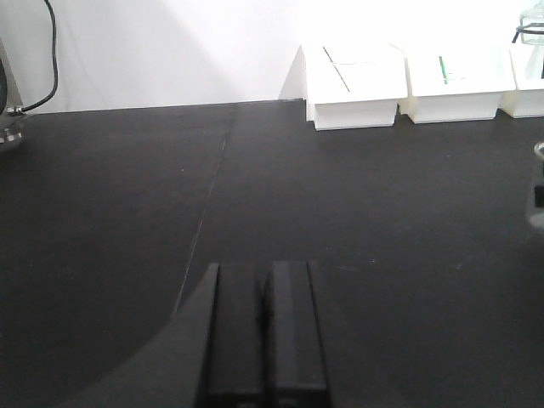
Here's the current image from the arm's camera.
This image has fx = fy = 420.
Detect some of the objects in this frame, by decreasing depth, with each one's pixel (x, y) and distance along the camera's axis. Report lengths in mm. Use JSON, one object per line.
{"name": "white storage bin", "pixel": [527, 100], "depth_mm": 663}
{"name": "white storage bin", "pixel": [450, 83], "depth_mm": 656}

